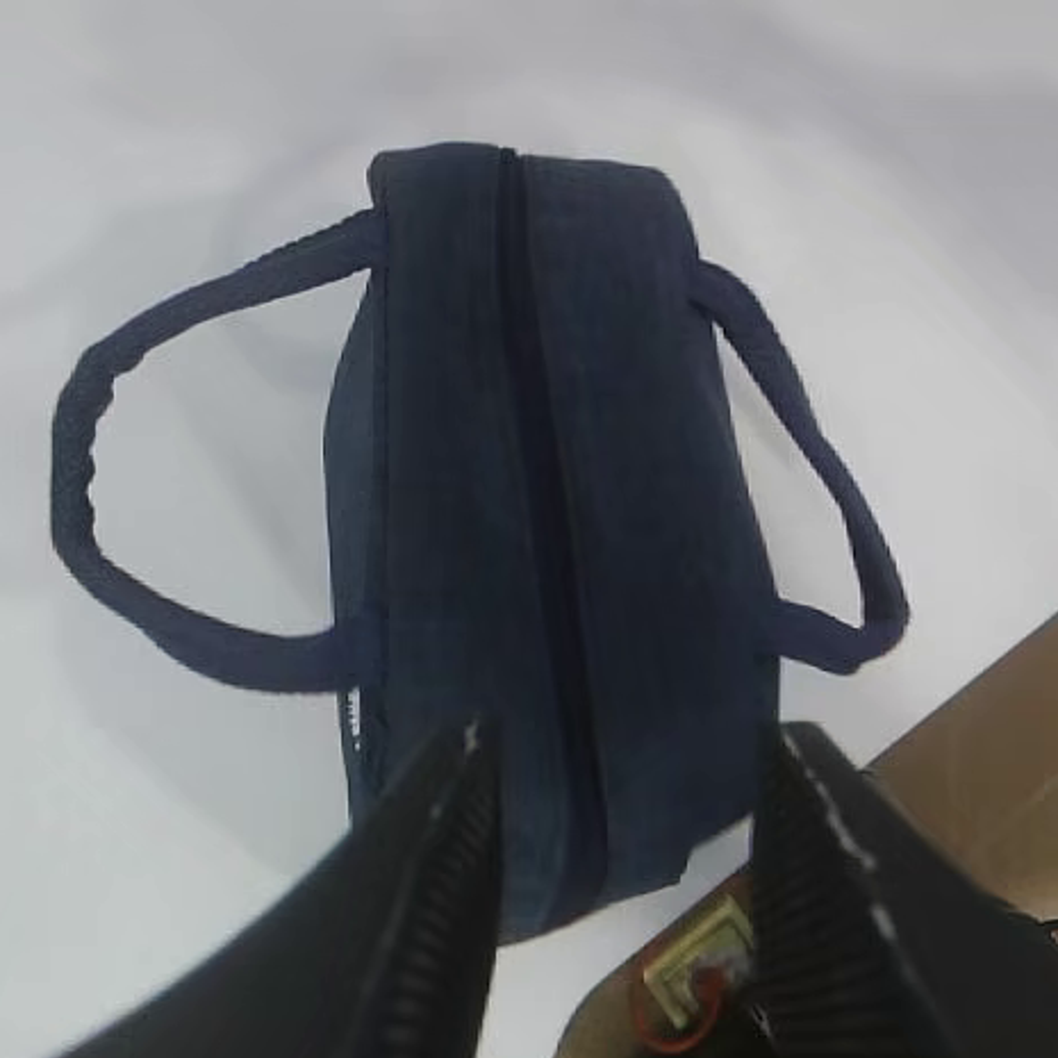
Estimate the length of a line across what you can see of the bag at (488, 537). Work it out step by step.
Physical size ≈ 20.2 cm
Edges: (276, 250), (709, 835)
Apparent size = √((709 − 276)² + (835 − 250)²) = 728 px
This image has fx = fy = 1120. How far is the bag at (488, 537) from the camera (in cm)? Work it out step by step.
Distance = focal length × physical size / apparent size = 1120 × 20.2 / 728 = 31.1 cm
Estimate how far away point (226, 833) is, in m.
0.43
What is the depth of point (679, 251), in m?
0.34
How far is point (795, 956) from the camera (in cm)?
9.9
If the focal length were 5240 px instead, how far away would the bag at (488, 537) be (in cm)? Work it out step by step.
Distance = focal length × physical size / apparent size = 5240 × 20.2 / 728 = 145.4 cm
